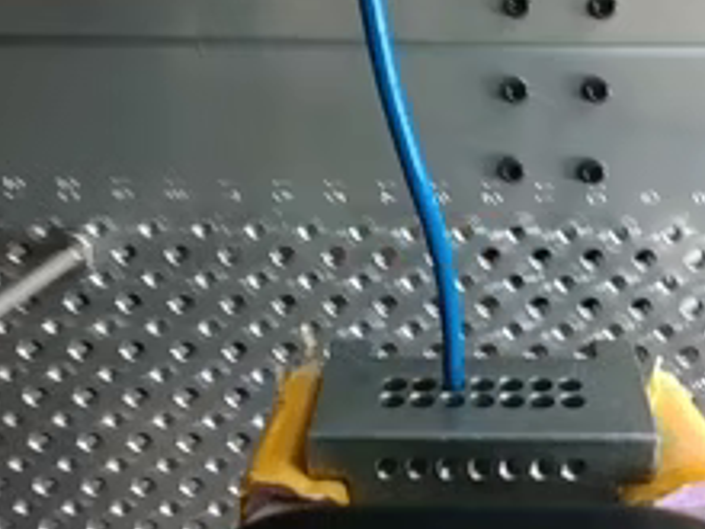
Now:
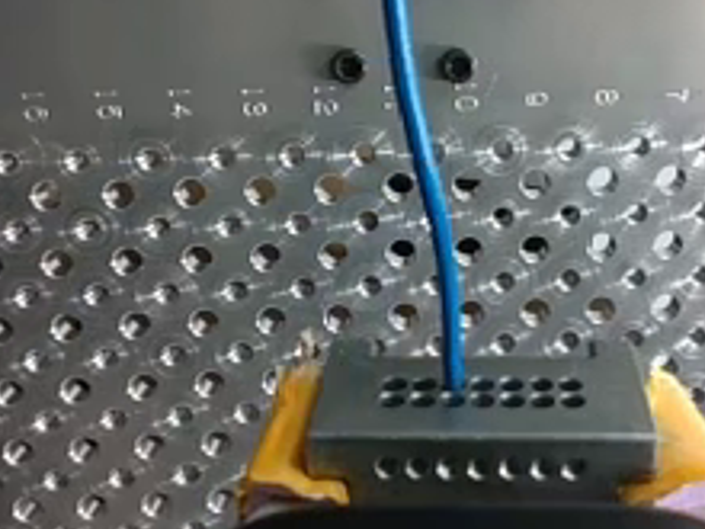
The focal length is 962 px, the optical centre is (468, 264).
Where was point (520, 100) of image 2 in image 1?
[637, 198]
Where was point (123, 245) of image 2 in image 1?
[335, 292]
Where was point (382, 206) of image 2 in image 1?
[529, 272]
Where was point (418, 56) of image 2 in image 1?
[563, 163]
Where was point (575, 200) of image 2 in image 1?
[673, 272]
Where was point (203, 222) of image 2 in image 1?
[395, 278]
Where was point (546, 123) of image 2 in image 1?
[655, 215]
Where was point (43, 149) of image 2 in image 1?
[285, 221]
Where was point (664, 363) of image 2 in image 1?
out of view
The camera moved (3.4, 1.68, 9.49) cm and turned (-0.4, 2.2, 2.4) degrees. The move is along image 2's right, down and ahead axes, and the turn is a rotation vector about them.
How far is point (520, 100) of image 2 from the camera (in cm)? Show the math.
Same point in image 1: (637, 198)
Lens distortion: small
Without the rotation = (637, 198) rotated by (0.4, -2.2, -2.4) degrees = (596, 185)
Shift in y = 185 - 100 = 85 px
Pixels from centre = 185 - 264 = -79 px
Depth = (focal length * move down - pixels from centre * move ahead) / shift = (962 * 1.68 - (-79) * 9.49) / 85 = (1616.16 - (-749.71)) / 85 = 2365.87 / 85 = 27.8 cm
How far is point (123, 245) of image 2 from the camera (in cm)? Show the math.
Same point in image 1: (335, 292)
Lens distortion: small
Without the rotation = (335, 292) rotated by (0.4, -2.2, -2.4) degrees = (298, 292)
Shift in x = 298 - 123 = 175 px
Pixels from centre = 298 - 468 = -170 px
Depth = (focal length * move right - pixels from centre * move ahead) / shift = (962 * 3.4 - (-170) * 9.49) / 175 = (3270.8 - (-1613.3)) / 175 = 4884.1 / 175 = 27.9 cm
